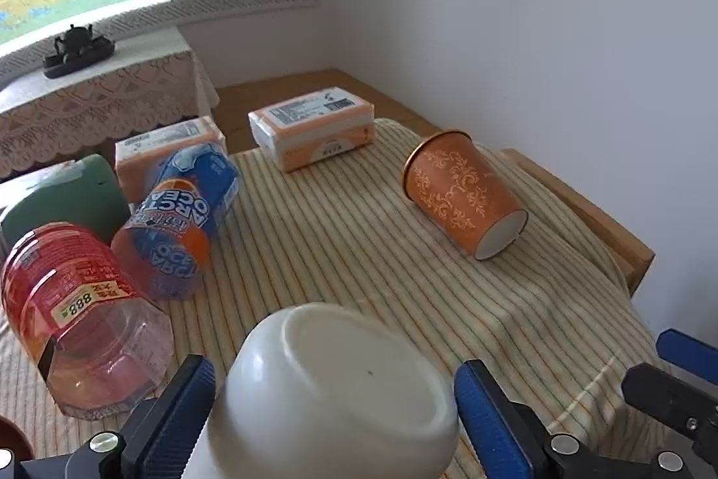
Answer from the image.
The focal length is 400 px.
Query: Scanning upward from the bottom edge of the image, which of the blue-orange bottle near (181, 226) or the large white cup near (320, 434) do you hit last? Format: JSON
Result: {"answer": "the blue-orange bottle"}
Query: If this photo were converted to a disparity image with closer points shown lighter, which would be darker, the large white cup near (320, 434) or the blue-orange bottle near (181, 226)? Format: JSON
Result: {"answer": "the blue-orange bottle"}
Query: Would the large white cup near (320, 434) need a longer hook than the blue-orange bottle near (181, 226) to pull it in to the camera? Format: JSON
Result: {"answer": "no"}
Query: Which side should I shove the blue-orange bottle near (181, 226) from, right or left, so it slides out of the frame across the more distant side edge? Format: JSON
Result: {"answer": "left"}
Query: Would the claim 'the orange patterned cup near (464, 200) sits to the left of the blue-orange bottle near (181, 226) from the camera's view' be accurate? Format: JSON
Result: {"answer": "no"}
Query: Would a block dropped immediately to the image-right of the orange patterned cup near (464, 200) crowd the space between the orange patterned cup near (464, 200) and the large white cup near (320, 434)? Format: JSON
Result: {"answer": "no"}
